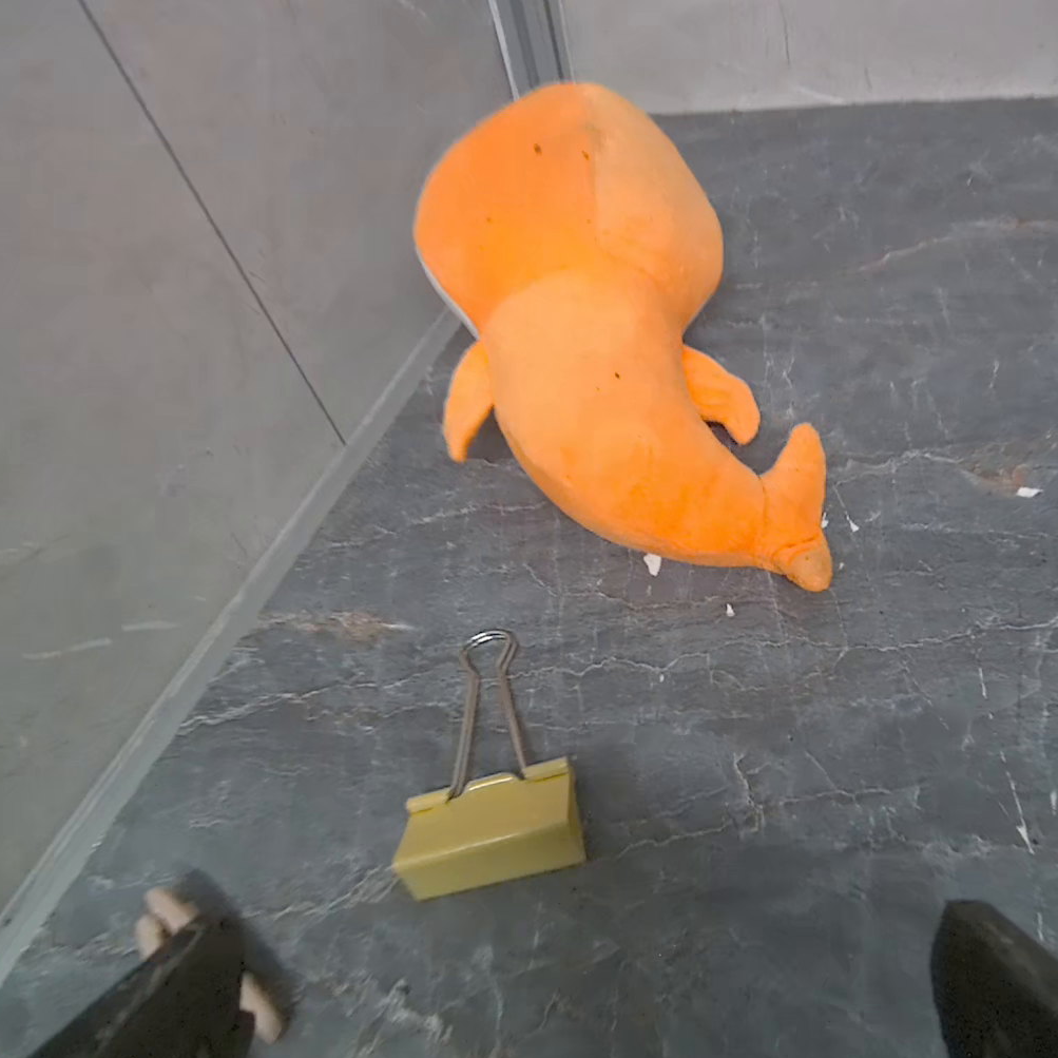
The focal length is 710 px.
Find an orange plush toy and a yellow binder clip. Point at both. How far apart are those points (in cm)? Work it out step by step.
Orange plush toy: at (569, 228), depth ≈ 25.3 cm
Yellow binder clip: at (492, 830), depth ≈ 19.8 cm
Difference across the image ≈ 18.3 cm
Depth difference = 25.3 − 19.8 = 5.5 cm
Total distance = √(difference across the image² + depth difference²) = √(18.3² + 5.5²) = 19.1 cm
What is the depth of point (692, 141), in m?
0.430
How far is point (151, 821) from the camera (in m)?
0.240
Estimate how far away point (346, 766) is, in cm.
23.6
